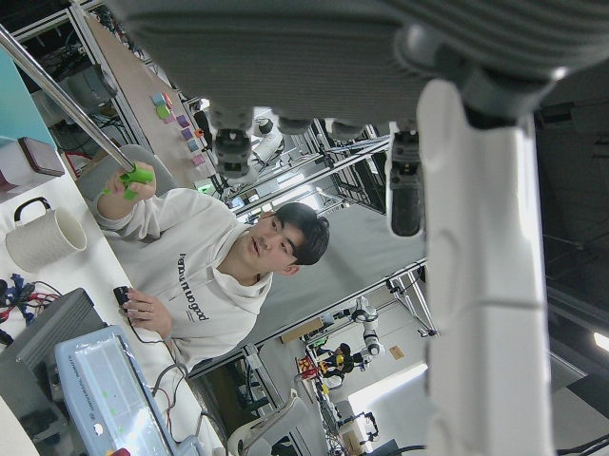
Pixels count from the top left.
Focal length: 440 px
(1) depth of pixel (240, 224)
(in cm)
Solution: Estimated at 130.7 cm.
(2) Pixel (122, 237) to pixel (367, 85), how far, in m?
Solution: Looks like 1.240 m.
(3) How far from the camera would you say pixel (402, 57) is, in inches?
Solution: 3.1 in or so.
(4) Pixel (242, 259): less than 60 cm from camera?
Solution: Nope.
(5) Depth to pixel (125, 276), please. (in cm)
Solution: It's 115.1 cm away.
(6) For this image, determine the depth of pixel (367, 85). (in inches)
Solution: Estimated at 3.6 in.
